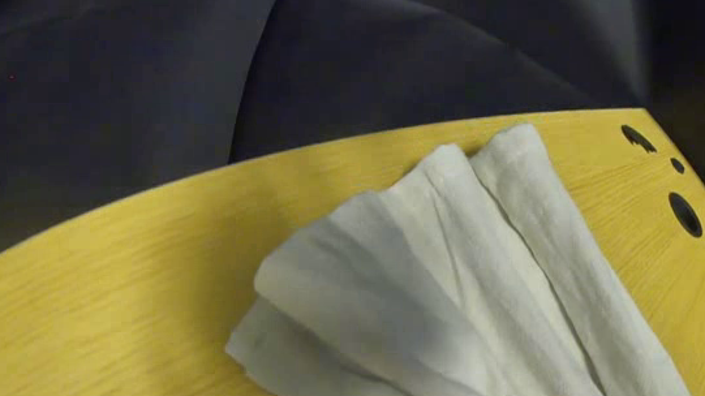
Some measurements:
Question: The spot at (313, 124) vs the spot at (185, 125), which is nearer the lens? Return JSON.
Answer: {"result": "spot at (185, 125)"}

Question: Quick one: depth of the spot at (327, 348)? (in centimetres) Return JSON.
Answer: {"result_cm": 11.9}

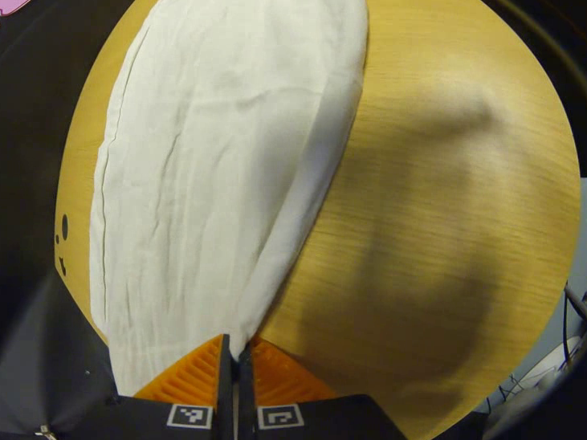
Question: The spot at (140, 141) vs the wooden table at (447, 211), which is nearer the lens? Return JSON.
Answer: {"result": "wooden table at (447, 211)"}

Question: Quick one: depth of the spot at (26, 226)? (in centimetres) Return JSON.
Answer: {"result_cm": 33.2}

